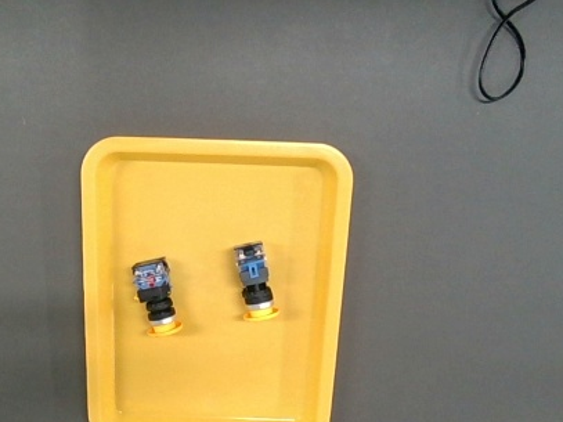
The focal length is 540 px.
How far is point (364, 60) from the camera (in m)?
0.517
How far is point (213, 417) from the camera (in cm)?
61.7
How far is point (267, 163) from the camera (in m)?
0.543
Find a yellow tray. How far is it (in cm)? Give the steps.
Pixel: (231, 385)
Edge pixels: (85, 290), (340, 299)
Size in pixels = √((340 − 85)² + (299 − 290)²) = 255 px
True size ≈ 26.4 cm
Distance from the camera = focal length × true size ÷ size in pixels = 540 × 26.4 ÷ 255 = 55.9 cm
